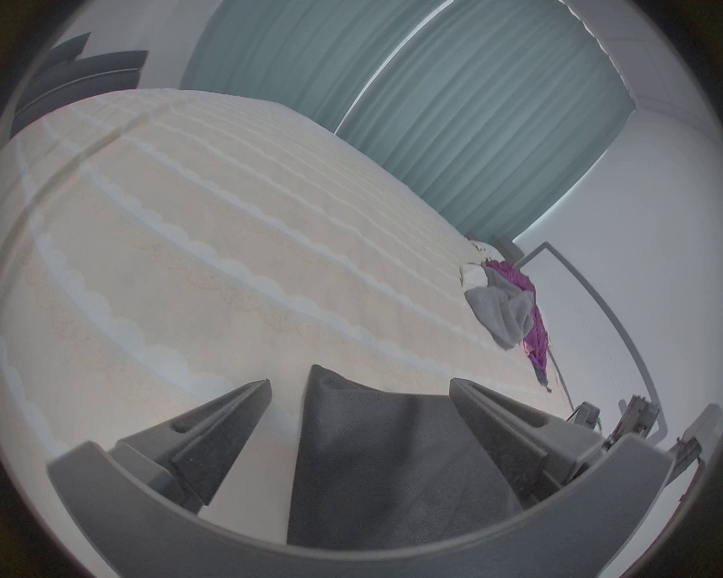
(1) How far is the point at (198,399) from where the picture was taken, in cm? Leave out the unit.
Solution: 6.9
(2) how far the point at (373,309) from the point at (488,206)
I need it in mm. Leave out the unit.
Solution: 1671
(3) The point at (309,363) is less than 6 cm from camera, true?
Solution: No
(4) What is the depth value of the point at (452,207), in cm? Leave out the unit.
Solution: 137.9
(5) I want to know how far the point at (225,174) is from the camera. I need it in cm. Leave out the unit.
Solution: 17.7
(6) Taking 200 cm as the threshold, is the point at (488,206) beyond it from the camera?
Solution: No
